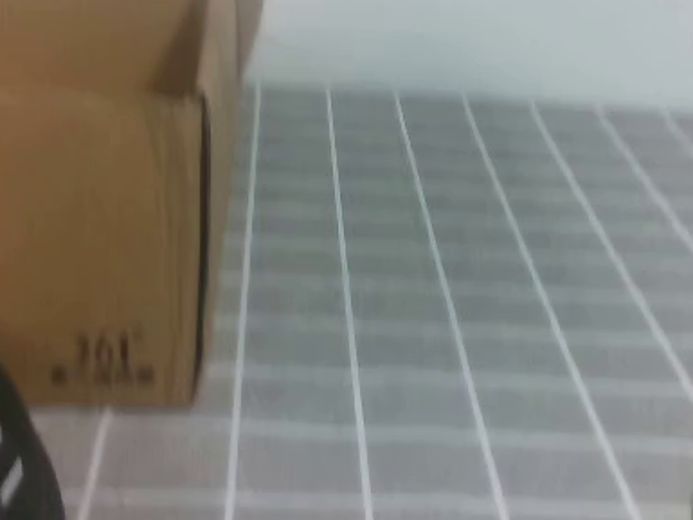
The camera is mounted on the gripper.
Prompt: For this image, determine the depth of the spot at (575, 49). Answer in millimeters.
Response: approximately 762 mm

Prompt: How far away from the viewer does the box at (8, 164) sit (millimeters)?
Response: approximately 360 mm

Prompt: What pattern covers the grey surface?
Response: It has a grid of white lines.

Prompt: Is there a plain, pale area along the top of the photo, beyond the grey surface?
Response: Yes, there is.

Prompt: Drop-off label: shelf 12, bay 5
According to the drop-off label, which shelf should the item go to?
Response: The item should go to shelf 12.

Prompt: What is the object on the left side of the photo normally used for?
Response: Packing and carrying things

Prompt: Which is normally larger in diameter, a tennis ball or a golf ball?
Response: A tennis ball

